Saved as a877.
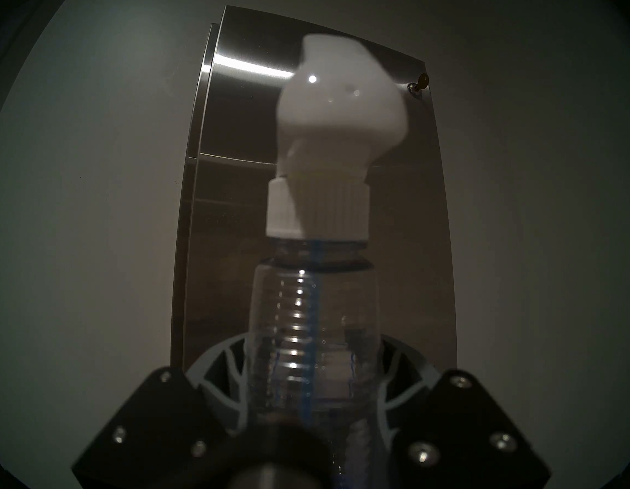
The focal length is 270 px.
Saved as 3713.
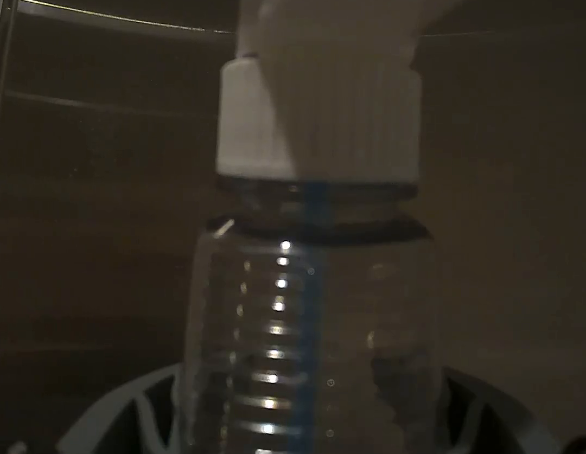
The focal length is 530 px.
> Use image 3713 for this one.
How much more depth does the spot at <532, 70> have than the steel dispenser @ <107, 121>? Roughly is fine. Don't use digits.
Five centimetres
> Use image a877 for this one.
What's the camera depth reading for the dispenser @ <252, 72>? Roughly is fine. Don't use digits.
Twenty-nine centimetres
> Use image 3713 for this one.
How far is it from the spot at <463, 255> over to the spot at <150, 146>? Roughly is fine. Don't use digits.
Fourteen centimetres
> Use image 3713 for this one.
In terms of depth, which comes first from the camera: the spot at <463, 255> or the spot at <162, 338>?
The spot at <162, 338>
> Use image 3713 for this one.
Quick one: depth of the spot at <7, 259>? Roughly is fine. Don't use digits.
Eighteen centimetres
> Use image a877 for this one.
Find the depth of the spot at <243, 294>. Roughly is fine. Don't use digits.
Twenty-four centimetres
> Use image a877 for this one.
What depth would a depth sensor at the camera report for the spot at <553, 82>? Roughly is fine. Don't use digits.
Forty-eight centimetres
